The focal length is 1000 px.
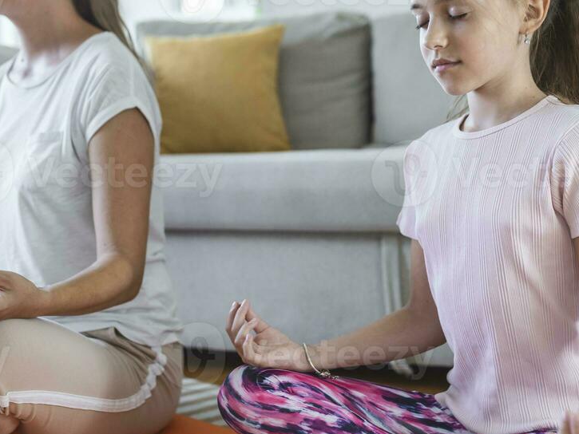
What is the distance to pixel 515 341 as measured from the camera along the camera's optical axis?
118 cm

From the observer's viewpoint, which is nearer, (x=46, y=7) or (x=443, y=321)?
(x=443, y=321)

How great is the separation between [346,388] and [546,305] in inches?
10.9

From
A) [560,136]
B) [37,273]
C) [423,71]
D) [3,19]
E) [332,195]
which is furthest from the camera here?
[3,19]

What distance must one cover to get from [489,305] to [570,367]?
0.11 m

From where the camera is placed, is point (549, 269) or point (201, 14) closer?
point (549, 269)

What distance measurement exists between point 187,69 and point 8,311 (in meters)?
1.48

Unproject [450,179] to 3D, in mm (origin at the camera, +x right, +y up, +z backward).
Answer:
(202, 47, -1260)

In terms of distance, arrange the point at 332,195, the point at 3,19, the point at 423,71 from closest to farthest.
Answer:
the point at 332,195
the point at 423,71
the point at 3,19

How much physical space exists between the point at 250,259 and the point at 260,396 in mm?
950

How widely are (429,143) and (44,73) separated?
609mm

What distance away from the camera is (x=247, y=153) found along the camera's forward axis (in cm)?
247

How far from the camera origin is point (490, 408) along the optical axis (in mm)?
1204

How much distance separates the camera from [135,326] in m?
1.44

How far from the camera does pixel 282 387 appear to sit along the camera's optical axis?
124cm

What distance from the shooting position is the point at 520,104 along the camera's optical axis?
1.24 metres

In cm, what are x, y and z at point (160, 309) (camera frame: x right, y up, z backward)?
(-19, -14, -149)

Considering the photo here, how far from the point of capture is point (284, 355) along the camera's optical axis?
4.19ft

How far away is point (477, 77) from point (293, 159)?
969mm

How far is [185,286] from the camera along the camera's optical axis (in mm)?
2269

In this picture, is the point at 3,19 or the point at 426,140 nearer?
the point at 426,140

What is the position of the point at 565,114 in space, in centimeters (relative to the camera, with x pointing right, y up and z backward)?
(33, 12, -119)

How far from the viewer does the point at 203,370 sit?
2.20 m
